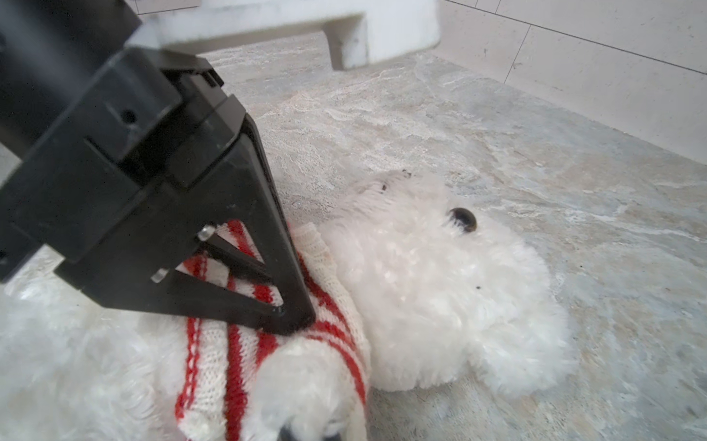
<question>The red-and-white striped sweater at 236,369 is how far from the camera (m)?</question>
<answer>approx. 0.114 m</answer>
<question>Pixel 143,427 is how far from the camera (m)?</question>
<answer>approx. 0.096 m</answer>
<question>Pixel 376,351 is how far from the camera (m)?</question>
<answer>approx. 0.156 m</answer>
<question>Pixel 8,84 is how far from the camera (m)?</question>
<answer>approx. 0.071 m</answer>
<question>Pixel 235,344 is how far from the camera (m)?</question>
<answer>approx. 0.119 m</answer>
<question>Pixel 419,27 is how far from the camera (m)?</question>
<answer>approx. 0.102 m</answer>
<question>For this image, is pixel 534,73 less than 0.3 m away from the camera? Return a boolean.</question>
<answer>false</answer>
<question>Q: distance between pixel 155,298 and the red-and-white striped sweater at 236,369 (m)?</question>
<answer>approx. 0.039 m</answer>
